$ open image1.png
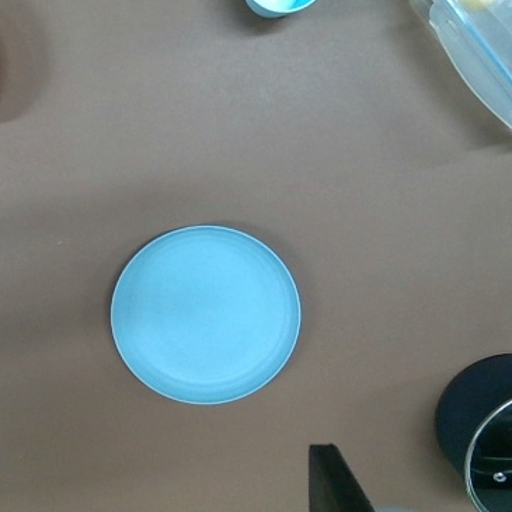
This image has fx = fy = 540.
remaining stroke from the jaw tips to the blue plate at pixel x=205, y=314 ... 42.8 cm
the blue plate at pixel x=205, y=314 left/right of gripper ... Right
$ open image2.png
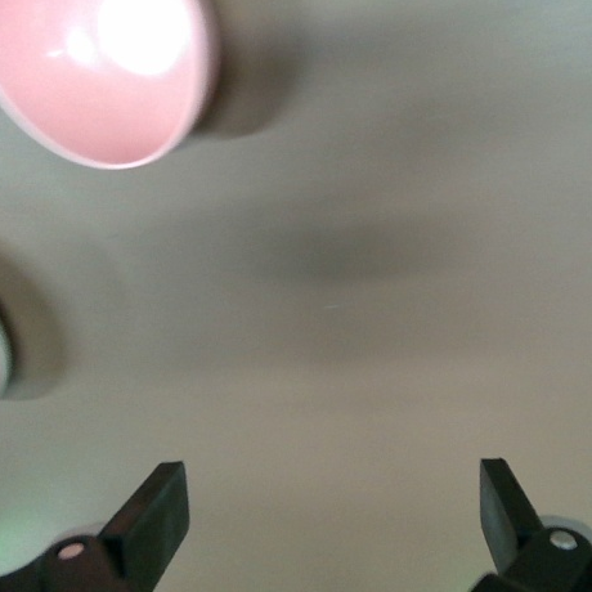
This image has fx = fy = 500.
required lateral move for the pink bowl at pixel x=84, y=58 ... Left
